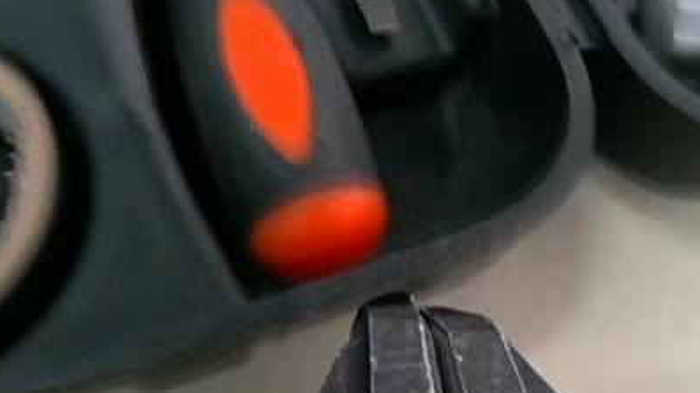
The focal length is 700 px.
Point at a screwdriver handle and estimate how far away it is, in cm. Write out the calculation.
Position in the image: (261, 74)
Opposite edges: (188, 93), (330, 47)
Size in pixels = √((330 − 188)² + (93 − 47)²) = 149 px
Physical size ≈ 2.4 cm
Distance = focal length × physical size / size in pixels = 700 × 2.4 / 149 = 11.3 cm
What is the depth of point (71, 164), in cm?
10.3
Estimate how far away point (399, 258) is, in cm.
10.0
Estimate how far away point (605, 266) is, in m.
0.129
